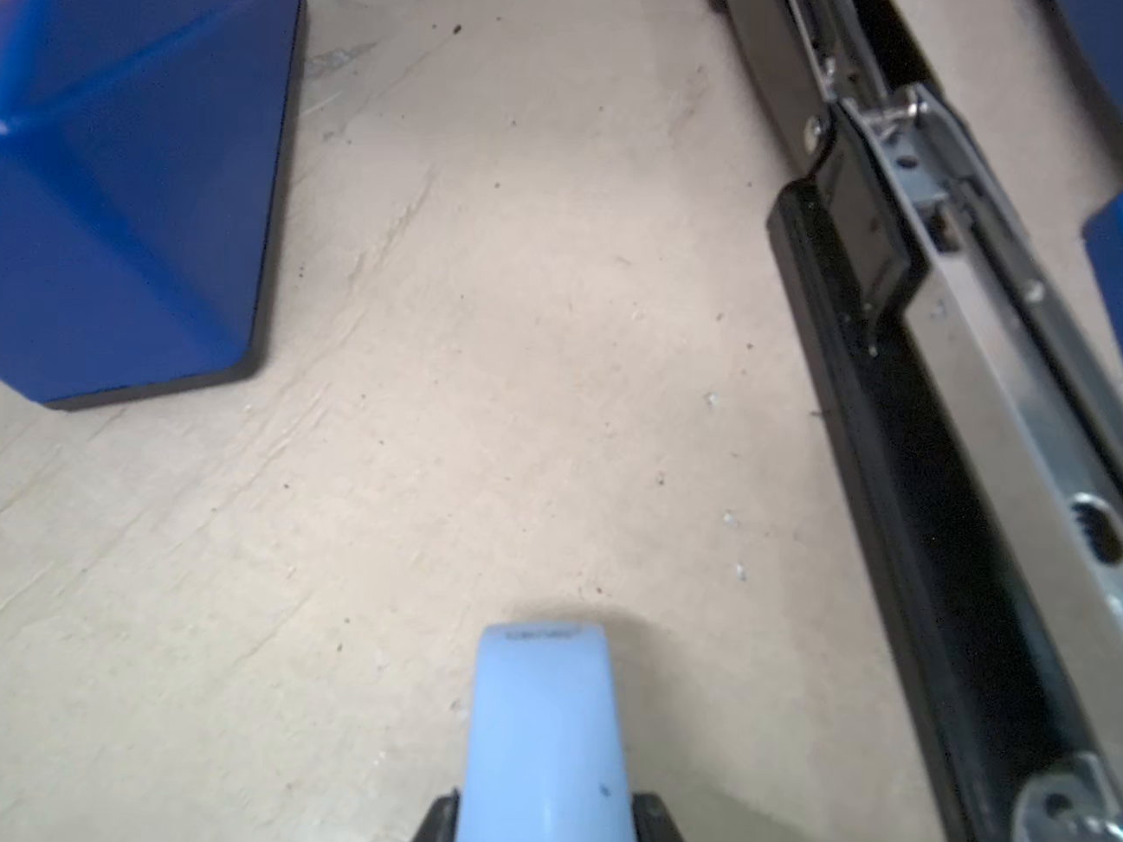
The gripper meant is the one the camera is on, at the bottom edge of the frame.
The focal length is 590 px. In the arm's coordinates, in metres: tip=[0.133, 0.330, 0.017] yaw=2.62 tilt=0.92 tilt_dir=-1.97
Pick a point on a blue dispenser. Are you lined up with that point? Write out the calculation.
Blue dispenser: pixel (22, 220)
Going straight down, the gripper lands at: (541, 840)
Gap right in the image: about -0.085 m
Gap up in the image: about 0.093 m
Image right, in the arm's axes = (cos(yaw), sin(yaw)) = (cos(2.62), sin(2.62)) = (-0.867, 0.498)
Image up, in the arm's axes = (-sin(yaw), cos(yaw)) = (-0.498, -0.867)
Move = gap right * image right + gap up * image up = -0.085 * (-0.867, 0.498) + 0.093 * (-0.498, -0.867) = (0.027, -0.123) m
Goal = tip + move = (0.133, 0.330) + (0.027, -0.123) = (0.160, 0.207) m
Length of the move = sqrt(0.027^2 + (-0.123)^2) = 0.126 m
Lined up (within 0.02 m)? 0.126 >= 0.02, so no
